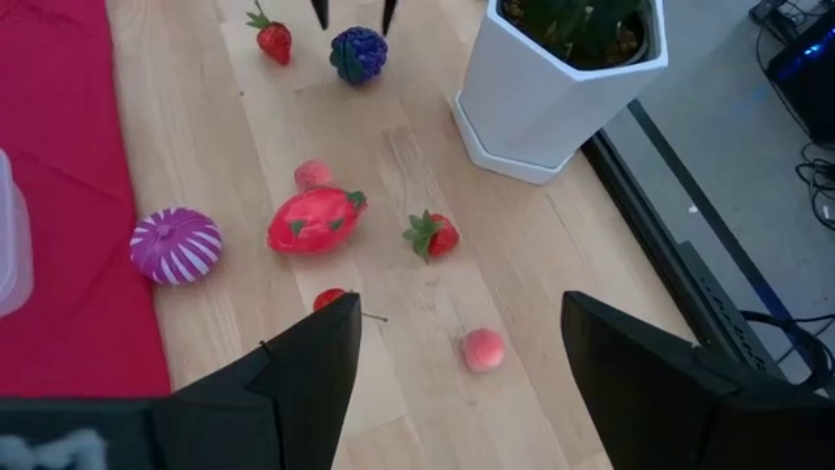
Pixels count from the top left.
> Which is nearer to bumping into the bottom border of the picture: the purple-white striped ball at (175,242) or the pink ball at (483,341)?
the pink ball
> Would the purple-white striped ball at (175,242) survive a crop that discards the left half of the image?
no
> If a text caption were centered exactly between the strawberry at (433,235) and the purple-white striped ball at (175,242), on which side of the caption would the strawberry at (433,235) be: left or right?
right
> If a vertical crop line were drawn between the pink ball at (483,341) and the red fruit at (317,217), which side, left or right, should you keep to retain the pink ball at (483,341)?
right
